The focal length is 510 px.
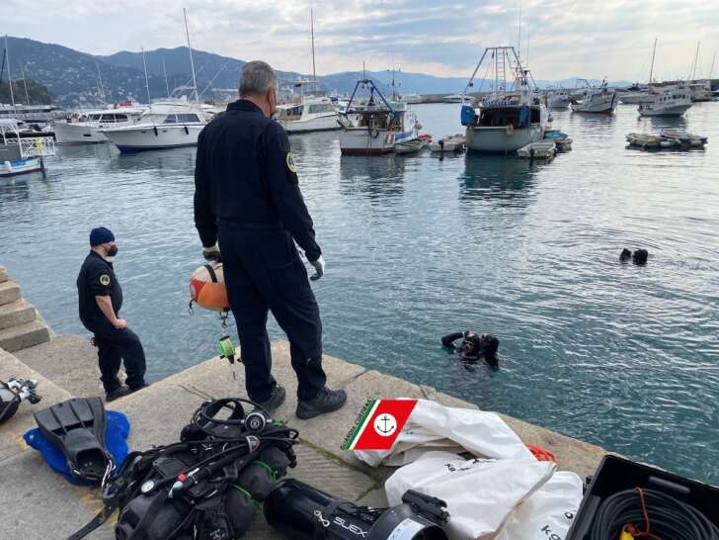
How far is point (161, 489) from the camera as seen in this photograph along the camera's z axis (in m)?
2.13

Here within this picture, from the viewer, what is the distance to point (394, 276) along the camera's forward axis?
10.4 meters

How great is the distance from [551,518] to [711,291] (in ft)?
28.2

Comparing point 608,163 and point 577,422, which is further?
point 608,163

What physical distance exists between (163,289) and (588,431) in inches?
316

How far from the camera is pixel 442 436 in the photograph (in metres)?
2.56

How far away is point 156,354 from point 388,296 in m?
3.99

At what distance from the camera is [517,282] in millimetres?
9672

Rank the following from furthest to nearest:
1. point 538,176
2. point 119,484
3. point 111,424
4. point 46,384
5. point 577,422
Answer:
point 538,176 → point 577,422 → point 46,384 → point 111,424 → point 119,484

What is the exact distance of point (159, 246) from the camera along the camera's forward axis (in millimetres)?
13422

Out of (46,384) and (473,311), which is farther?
(473,311)

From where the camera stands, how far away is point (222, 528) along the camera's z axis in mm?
2127

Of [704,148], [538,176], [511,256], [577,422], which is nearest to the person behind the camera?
[577,422]

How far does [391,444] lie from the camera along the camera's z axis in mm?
2664

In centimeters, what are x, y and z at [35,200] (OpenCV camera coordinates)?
(-1397, -300, 2205)

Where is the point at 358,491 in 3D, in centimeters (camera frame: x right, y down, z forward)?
(-1, 114, 264)

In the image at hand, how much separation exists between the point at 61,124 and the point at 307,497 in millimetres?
59341

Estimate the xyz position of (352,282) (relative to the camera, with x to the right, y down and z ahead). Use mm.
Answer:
(-147, 244, 10133)

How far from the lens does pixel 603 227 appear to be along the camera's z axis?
45.1 ft

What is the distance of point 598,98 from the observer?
247 ft

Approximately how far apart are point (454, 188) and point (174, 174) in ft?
54.4

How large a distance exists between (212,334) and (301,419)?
5.11 metres

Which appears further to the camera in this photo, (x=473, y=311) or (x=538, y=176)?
(x=538, y=176)
